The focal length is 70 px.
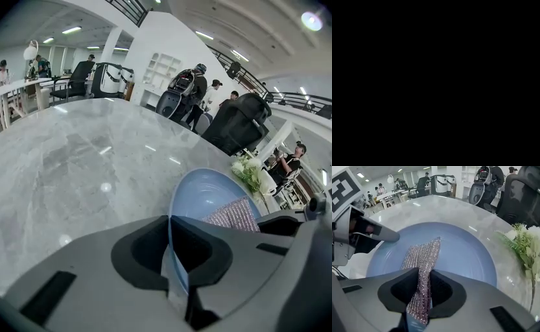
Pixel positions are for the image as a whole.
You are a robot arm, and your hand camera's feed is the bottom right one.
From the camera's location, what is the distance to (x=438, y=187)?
2.196 m

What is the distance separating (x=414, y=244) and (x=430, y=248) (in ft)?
0.248

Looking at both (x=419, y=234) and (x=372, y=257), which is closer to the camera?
(x=372, y=257)

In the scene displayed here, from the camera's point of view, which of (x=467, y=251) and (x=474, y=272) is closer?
(x=474, y=272)

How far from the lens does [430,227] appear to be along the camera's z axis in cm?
18.4

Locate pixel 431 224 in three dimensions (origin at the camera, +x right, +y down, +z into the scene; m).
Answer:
(-0.011, -0.072, 0.183)

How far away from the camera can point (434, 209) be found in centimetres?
30.8

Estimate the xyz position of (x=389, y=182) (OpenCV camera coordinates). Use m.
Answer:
(-0.899, -1.335, 0.706)

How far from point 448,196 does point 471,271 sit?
11.895 ft

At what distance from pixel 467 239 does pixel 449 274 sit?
0.109 meters

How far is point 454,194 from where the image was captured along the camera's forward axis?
2.563 m

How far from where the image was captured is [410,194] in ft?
5.254

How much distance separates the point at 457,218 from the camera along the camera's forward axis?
25.7cm

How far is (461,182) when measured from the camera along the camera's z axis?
2002 mm

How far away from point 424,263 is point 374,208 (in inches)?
167.33

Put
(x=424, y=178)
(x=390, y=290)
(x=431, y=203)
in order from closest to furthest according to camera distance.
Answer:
(x=390, y=290) < (x=431, y=203) < (x=424, y=178)

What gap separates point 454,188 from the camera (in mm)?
2316
